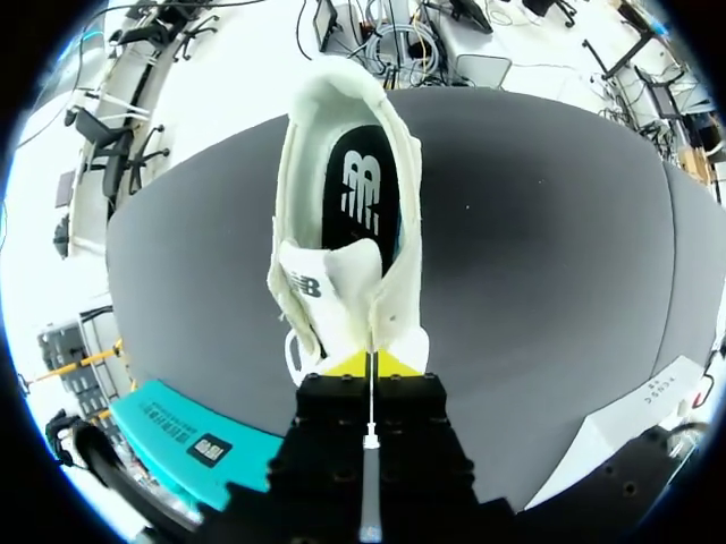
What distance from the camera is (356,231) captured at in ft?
0.542

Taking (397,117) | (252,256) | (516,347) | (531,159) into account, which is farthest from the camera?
(252,256)

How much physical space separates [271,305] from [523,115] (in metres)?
0.328

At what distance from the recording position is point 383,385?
3.06 inches

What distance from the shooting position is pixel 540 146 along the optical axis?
0.546ft

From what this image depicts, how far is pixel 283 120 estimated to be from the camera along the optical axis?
0.698 ft

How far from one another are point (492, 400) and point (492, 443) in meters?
0.078

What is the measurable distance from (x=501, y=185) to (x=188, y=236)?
1.203ft

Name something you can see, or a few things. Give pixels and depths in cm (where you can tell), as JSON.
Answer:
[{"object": "tongue", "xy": [328, 285]}, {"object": "insole", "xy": [370, 193], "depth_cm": 15.6}]

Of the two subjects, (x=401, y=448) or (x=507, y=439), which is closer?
(x=401, y=448)

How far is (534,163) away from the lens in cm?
17.1

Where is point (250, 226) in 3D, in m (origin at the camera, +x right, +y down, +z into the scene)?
(-0.126, -0.043, 0.230)

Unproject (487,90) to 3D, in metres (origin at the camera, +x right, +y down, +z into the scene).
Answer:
(0.120, -0.178, 0.170)

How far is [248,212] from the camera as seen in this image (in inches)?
9.01

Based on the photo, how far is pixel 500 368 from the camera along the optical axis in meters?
0.195

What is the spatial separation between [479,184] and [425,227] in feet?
0.206

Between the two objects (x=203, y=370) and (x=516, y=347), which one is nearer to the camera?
(x=516, y=347)

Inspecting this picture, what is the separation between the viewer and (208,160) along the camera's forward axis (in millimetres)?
237
